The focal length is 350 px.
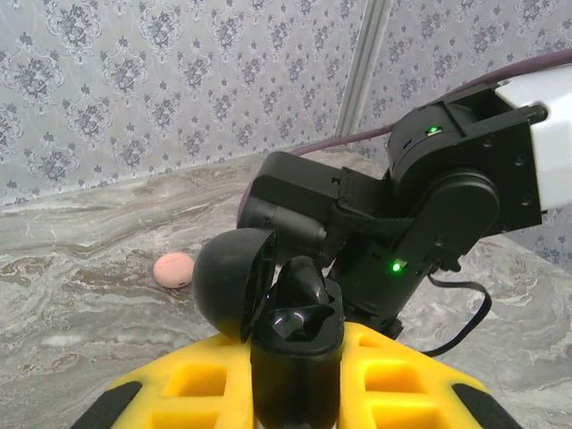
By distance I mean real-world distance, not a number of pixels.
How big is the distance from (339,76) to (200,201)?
1.575 ft

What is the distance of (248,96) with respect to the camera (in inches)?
26.96

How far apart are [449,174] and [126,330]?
34.7cm

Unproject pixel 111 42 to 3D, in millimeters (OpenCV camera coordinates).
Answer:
(-242, -241, 486)

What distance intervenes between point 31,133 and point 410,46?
2.371 feet

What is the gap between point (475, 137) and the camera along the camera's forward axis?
14.5cm

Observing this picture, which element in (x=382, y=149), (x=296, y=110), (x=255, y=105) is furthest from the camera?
(x=382, y=149)

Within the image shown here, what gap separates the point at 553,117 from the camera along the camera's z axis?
5.49 inches

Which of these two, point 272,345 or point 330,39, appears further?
point 330,39

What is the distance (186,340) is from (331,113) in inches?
26.63

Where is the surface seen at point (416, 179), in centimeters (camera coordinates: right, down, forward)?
(6.1, -1.6, 16.1)

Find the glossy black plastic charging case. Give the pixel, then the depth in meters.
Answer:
[295,344], 0.065 meters

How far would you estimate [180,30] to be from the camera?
539 mm

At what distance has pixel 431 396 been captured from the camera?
56 mm

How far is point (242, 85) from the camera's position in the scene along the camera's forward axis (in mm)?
662

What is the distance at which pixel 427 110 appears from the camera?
6.94 inches

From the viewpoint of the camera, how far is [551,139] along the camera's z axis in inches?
5.57

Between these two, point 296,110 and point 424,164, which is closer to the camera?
point 424,164
